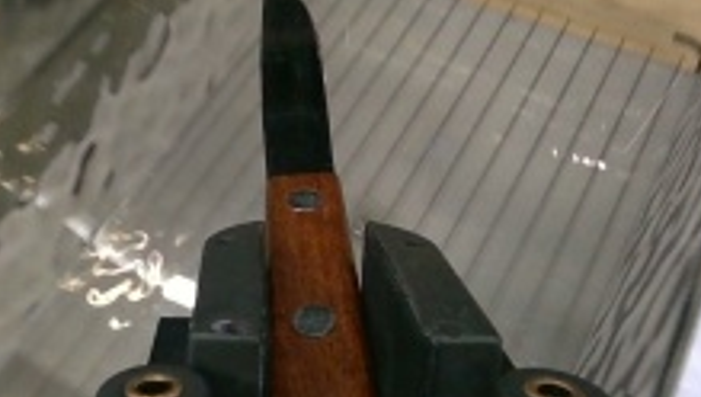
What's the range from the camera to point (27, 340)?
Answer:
204 millimeters
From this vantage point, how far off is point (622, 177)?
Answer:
244 millimeters
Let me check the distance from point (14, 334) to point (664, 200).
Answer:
202 millimeters
